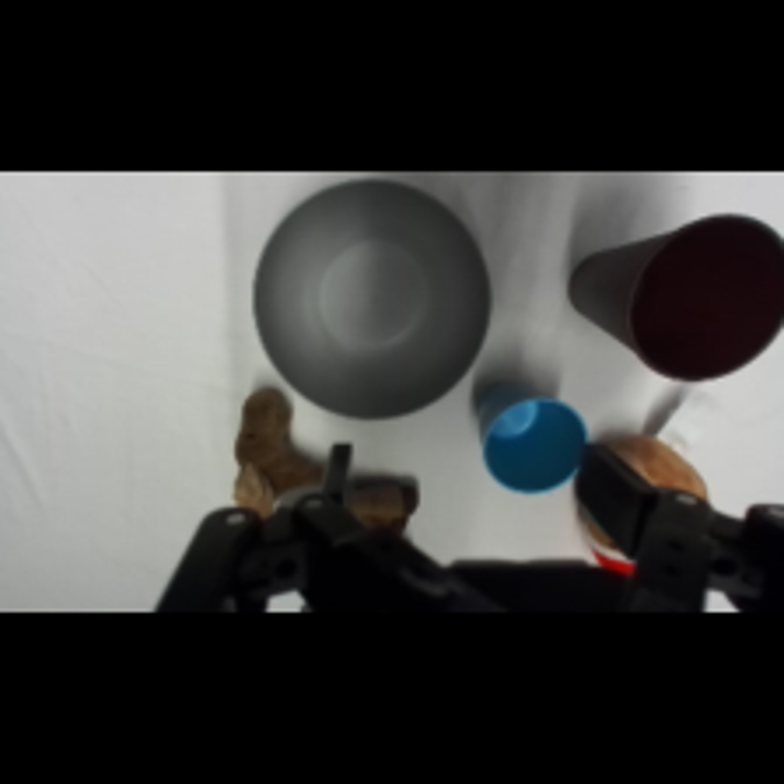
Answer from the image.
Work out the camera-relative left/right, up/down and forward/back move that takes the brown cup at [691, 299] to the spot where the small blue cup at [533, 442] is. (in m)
0.087m to the left; 0.111m down; 0.077m forward

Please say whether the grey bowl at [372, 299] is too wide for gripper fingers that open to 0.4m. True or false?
false

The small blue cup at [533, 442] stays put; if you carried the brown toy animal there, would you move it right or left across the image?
right

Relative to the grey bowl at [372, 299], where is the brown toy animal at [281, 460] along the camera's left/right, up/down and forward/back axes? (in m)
0.081m to the left; 0.141m down; 0.012m forward

